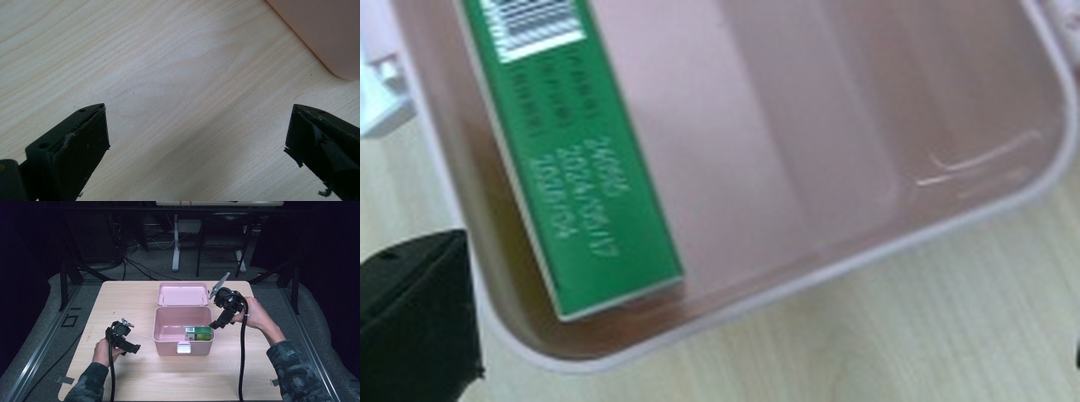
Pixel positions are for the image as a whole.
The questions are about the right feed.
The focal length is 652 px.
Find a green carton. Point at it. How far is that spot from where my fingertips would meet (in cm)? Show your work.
Where the fingertips would meet: at (769, 251), depth ≈ 11.2 cm
Green carton: at (564, 117), depth ≈ 14.4 cm
Ahead = object depth - fingertip depth = 14.4 - 11.2 = 3.2 cm
Right of the fingertips ≈ -4.3 cm
Down from the fingertips ≈ -2.8 cm
Distance = sqrt(ahead^2 + right^2 + down^2) = sqrt(3.2^2 + (-4.3)^2 + (-2.8)^2) = 6.0 cm
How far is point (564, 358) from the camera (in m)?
0.15
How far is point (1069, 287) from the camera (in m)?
0.28
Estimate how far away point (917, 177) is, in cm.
28.2
